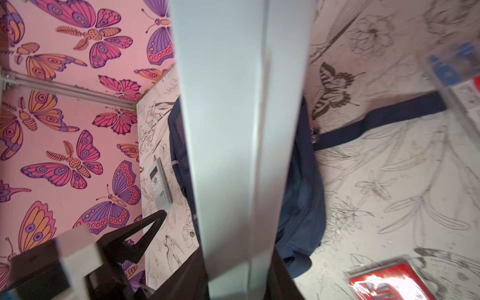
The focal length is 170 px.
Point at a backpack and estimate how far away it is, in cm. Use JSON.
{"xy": [300, 230], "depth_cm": 24.1}
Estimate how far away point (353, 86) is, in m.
0.26
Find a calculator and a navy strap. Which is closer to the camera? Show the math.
Calculator: at (162, 197), depth ≈ 56.4 cm
Navy strap: at (427, 104), depth ≈ 20.4 cm
Depths: 20.4 < 56.4
Closer: navy strap
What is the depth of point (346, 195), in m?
0.26
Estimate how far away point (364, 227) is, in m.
0.24
